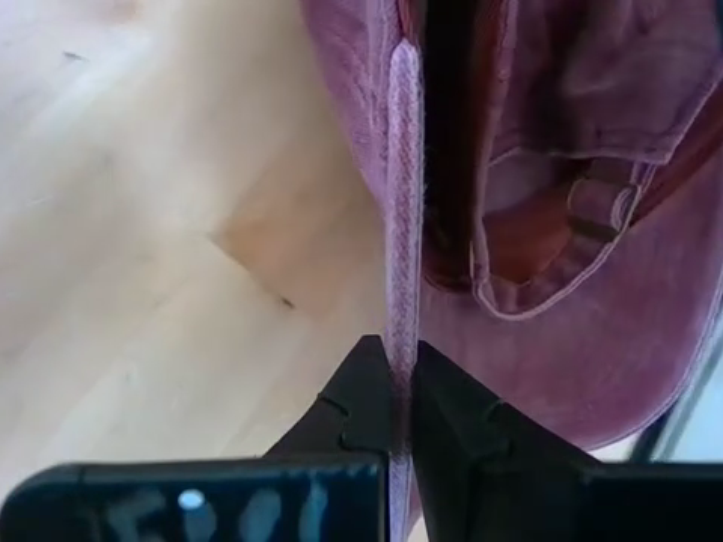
Quick one: depth of the spot at (240, 106)?
A) 65 centimeters
B) 30 centimeters
C) 6 centimeters
D) 14 centimeters
-> D
Looking at this photo, is the spot at (145, 200) or the spot at (511, 423) farther from where the picture was taken?
A) the spot at (145, 200)
B) the spot at (511, 423)
-> A
Camera distance of the spot at (294, 386)?
A) 11 centimeters
B) 16 centimeters
-> B
Does the gap between the lens and the spot at (484, 450) exceed 3 centimeters?
A) No
B) Yes
-> B
